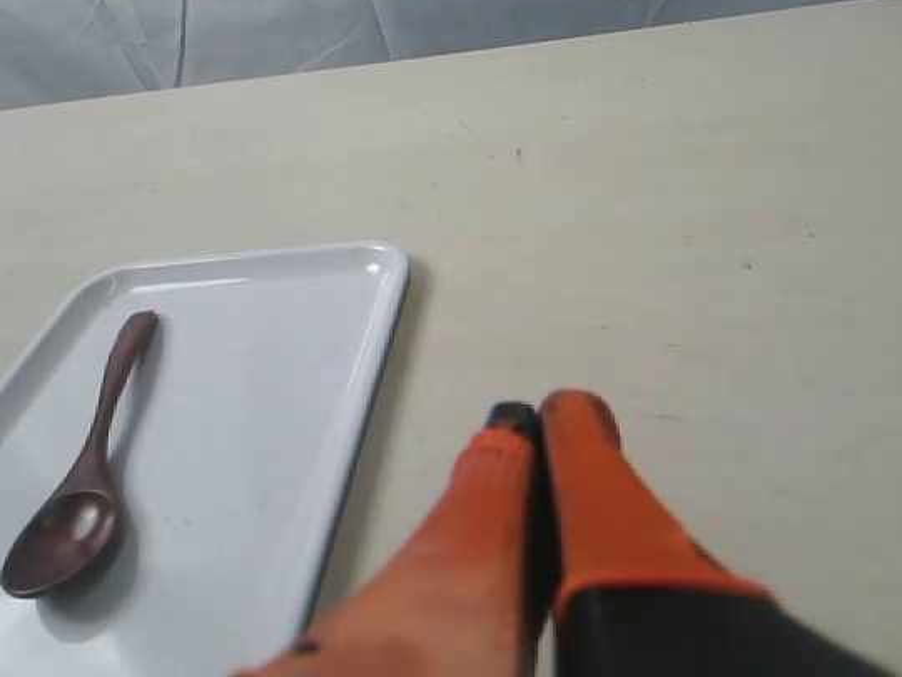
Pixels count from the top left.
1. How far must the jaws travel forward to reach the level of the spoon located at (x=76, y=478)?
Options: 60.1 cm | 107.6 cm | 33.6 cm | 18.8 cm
18.8 cm
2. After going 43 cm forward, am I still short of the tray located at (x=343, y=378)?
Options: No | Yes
No
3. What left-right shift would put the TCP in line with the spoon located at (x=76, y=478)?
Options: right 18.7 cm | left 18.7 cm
left 18.7 cm
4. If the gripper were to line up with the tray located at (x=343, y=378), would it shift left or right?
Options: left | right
left
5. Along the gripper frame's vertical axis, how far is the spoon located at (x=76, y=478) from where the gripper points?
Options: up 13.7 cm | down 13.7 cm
down 13.7 cm
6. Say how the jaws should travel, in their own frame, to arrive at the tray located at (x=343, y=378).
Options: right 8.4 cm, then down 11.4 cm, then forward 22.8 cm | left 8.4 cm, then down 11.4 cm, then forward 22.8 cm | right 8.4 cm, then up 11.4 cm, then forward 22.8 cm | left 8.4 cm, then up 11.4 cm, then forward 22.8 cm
left 8.4 cm, then down 11.4 cm, then forward 22.8 cm
